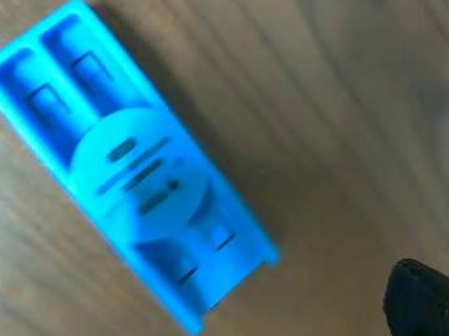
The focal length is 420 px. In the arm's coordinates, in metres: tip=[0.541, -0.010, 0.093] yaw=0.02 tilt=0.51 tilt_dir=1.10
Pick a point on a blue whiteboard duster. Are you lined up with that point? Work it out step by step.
Blue whiteboard duster: at (69, 89)
Going straight down, the gripper lands at: (137, 231)
Error right in the image ≈ -0.027 m
Error up in the image ≈ 0.056 m
Image right, in the arm's axes = (cos(yaw), sin(yaw)) = (cos(0.02), sin(0.02)) = (1.000, 0.020)
Image up, in the arm's axes = (-sin(yaw), cos(yaw)) = (-0.020, 1.000)
Move = error right × image right + error up × image up = -0.027 × (1.000, 0.020) + 0.056 × (-0.020, 1.000) = (-0.028, 0.055) m
New position = tip + move = (0.541, -0.010) + (-0.028, 0.055) = (0.513, 0.045) m
Length of the move = √((-0.028)² + 0.055²) = 0.062 m
Lined up (within 0.02 m)? 0.062 ≥ 0.02, so no
